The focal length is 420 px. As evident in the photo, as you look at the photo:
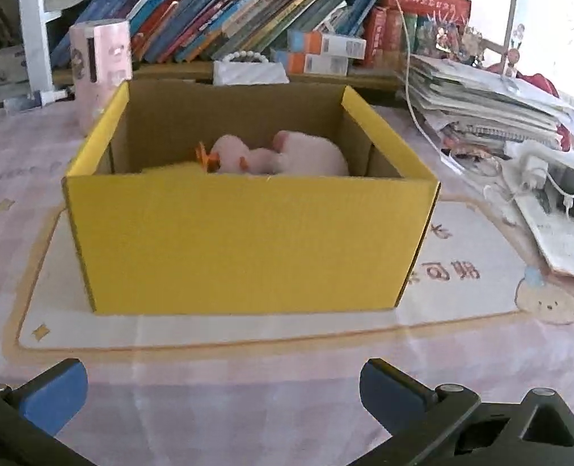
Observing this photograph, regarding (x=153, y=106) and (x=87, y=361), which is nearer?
(x=87, y=361)

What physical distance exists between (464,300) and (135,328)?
28.5 cm

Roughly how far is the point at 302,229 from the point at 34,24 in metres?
0.666

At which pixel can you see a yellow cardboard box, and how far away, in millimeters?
(248, 242), 276 millimeters

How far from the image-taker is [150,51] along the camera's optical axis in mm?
752

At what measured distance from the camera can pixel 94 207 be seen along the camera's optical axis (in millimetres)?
242

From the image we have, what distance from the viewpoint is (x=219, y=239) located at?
10.67 inches

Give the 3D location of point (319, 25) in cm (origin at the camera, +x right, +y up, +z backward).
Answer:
(7.8, 41.9, -78.5)

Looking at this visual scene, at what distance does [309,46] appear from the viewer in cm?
75.8

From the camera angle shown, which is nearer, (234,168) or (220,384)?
(220,384)

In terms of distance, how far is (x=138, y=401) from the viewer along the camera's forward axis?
0.851 ft

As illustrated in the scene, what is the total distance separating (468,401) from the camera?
0.271ft

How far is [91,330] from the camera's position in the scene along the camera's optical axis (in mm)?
283

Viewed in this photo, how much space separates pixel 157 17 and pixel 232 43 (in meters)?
0.158

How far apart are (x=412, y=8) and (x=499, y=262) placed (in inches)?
25.43

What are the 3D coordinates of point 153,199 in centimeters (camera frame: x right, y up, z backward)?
(-7.9, 2.1, -24.6)

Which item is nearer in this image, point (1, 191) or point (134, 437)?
point (134, 437)

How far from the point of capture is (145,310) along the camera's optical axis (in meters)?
0.299
